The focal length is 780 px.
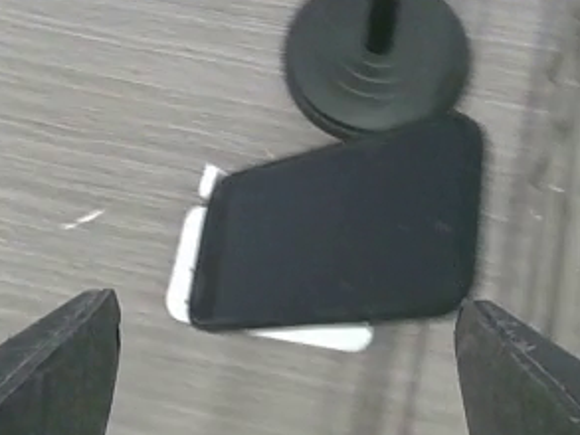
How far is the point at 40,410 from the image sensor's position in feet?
0.34

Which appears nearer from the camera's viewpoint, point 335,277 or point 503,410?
point 503,410

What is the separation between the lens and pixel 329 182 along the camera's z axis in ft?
1.01

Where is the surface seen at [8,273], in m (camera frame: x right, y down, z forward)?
(-0.155, 0.031, 0.429)

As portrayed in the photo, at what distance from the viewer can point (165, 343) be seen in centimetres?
41.5

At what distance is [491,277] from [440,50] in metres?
0.14

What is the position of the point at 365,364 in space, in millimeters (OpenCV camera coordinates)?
(40, 78, 409)

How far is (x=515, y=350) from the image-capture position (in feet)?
0.36

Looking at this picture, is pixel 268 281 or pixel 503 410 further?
pixel 268 281

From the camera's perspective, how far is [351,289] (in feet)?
0.92

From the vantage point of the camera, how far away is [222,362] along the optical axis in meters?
0.41

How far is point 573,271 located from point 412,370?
4.16 inches

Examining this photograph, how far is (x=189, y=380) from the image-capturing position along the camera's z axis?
408 millimetres

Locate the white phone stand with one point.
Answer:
[183,279]

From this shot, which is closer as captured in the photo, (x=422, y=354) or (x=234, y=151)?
(x=422, y=354)

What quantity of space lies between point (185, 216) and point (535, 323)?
0.661ft

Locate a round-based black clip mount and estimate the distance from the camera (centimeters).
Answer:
(379,64), 44.6 centimeters

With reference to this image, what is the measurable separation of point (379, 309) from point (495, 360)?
0.15m

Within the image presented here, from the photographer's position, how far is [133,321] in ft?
1.38
